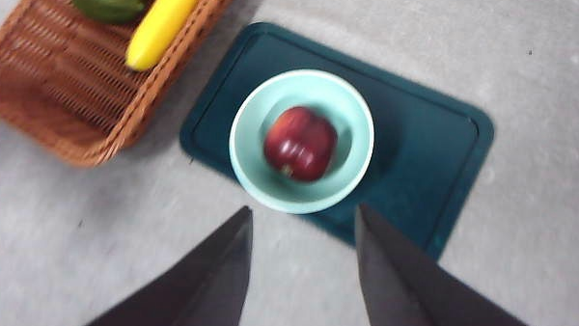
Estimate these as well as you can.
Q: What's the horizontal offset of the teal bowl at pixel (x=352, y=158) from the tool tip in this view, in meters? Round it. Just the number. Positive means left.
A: -0.04
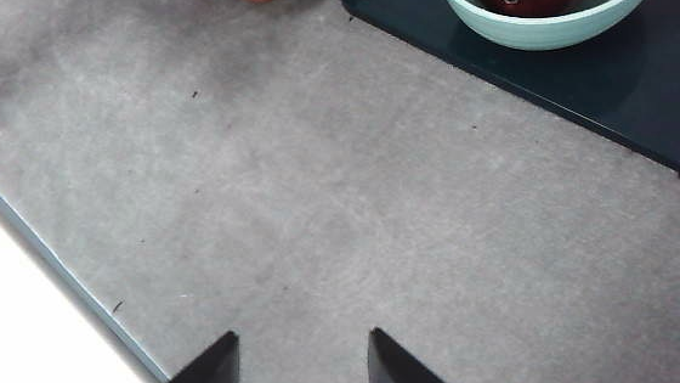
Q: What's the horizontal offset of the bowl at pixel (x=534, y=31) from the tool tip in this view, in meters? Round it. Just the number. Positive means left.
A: -0.11
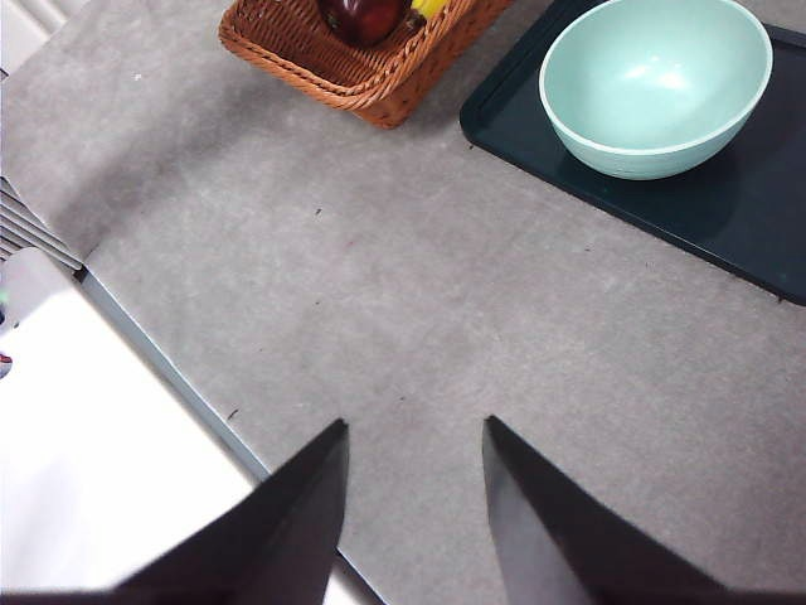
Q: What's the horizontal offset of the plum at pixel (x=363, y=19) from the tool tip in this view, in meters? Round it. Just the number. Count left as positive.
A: 0.04
